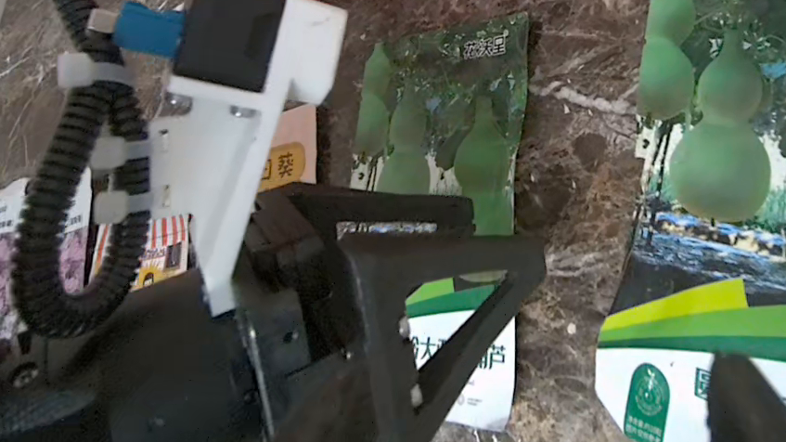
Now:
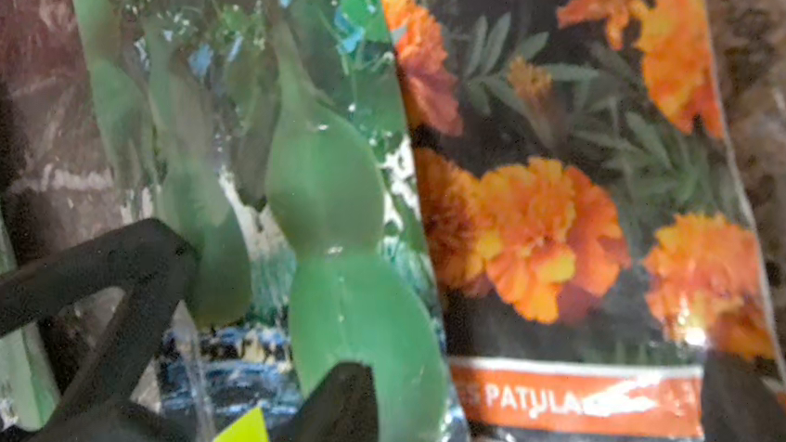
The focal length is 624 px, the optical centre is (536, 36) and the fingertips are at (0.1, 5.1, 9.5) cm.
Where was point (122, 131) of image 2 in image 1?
[667, 85]
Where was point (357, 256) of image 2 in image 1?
out of view
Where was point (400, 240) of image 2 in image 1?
out of view
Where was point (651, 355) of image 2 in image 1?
out of view
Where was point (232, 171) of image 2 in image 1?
[780, 135]
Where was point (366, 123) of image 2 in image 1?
out of view
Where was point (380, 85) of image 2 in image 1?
out of view
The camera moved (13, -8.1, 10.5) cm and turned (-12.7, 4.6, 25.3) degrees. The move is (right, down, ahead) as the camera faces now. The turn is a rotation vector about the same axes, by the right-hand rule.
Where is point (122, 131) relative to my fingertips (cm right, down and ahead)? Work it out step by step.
Match in image 1: (667, 85)
Lens distortion: small
With the camera's turn undone = (667, 85) rotated by (12.7, -4.6, -25.3) degrees = (597, -100)
Disparity in x = 597 − 122 = 475 px
Pixels from centre = 597 − 536 = 61 px
Depth = (focal length × move right − pixels from centre × move ahead) ÷ disparity = (624 × 13 − 61 × 10.5) ÷ 475 = (8112 − 640.5) ÷ 475 = 7471.5 ÷ 475 = 15.7 cm
Right of the camera ≈ -10.5 cm
Down from the camera ≈ 2.2 cm
From the fingertips = (right, down, depth) − fingertips = (-10.5, 2.2, 15.7) − (0.1, 5.1, 9.5) = (-10.6, -2.9, 6.2) cm
If I closed now, would that point be between the fingertips? no
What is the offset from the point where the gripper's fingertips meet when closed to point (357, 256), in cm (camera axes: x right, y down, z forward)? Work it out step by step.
Match in image 1: out of view, so can't triangulate
Estimated depth ≈ 11.9 cm
Right of the camera ≈ -3.4 cm
Down from the camera ≈ 3.9 cm
From the fingertips = (right, down, depth) − fingertips = (-3.4, 3.9, 11.9) − (0.1, 5.1, 9.5) = (-3.5, -1.2, 2.4) cm
If I closed now, would that point be between the fingertips? no
